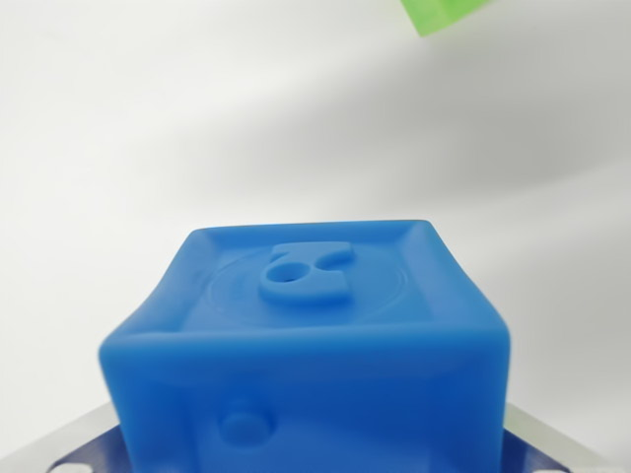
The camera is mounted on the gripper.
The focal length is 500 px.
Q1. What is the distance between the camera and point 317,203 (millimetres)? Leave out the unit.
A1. 260

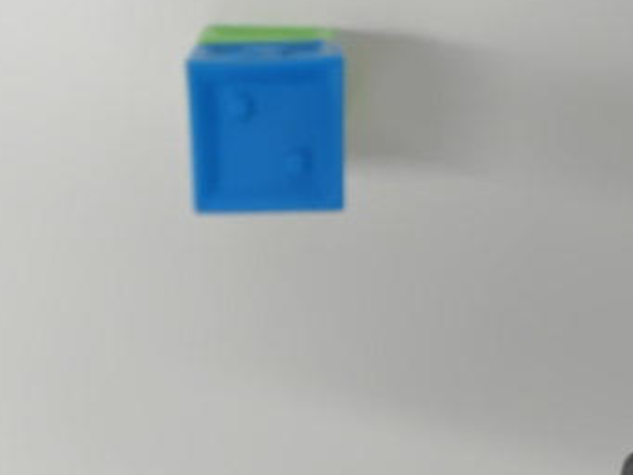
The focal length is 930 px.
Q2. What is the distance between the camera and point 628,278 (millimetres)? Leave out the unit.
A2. 448

